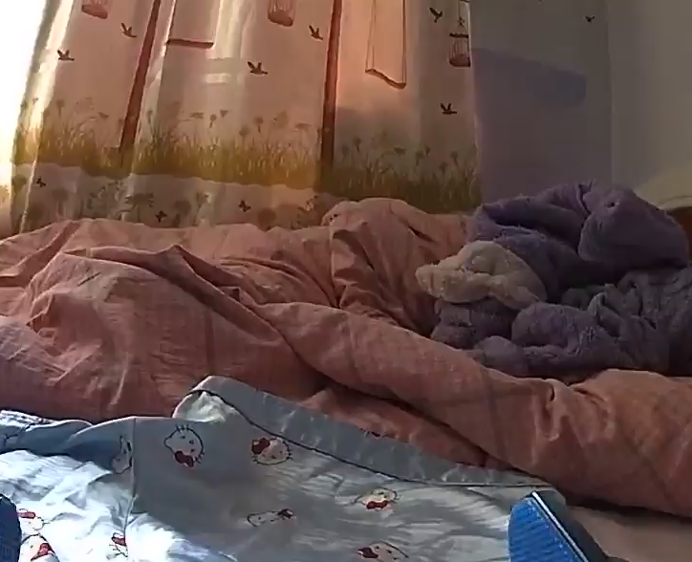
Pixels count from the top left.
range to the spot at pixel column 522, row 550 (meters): 0.1
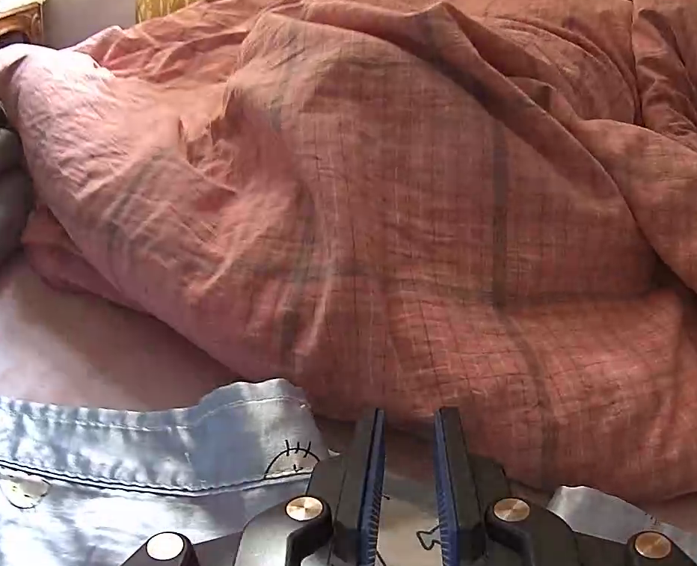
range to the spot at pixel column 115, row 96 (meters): 0.3
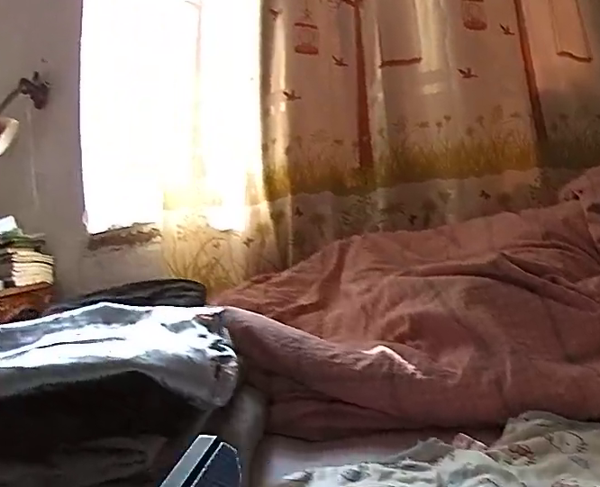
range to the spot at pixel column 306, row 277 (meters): 1.2
